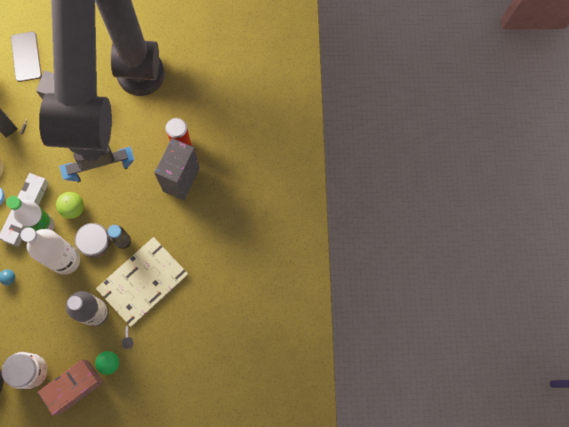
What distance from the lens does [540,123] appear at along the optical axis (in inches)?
113.28

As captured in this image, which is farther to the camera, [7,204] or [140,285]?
[140,285]

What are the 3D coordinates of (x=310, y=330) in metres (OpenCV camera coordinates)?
(0.067, 0.297, 1.780)

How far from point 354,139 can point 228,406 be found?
141.2 cm

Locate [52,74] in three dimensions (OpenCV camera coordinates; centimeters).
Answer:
(-60.9, -36.4, 183.9)

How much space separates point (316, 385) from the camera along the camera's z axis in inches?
68.80

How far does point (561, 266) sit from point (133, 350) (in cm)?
175.9

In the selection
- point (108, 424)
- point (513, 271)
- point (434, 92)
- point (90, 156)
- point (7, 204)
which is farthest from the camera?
point (434, 92)

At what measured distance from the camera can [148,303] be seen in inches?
69.64

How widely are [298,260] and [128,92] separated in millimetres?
648

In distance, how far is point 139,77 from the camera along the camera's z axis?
1840mm

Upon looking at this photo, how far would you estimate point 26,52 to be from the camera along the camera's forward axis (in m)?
1.93

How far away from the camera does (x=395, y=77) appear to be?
2903mm

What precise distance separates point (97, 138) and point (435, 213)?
1.77m

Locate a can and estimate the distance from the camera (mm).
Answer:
(92, 240), 1781 mm

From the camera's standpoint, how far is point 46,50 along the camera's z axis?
6.372ft

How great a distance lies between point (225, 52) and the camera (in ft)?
6.43

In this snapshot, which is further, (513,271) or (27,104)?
(513,271)
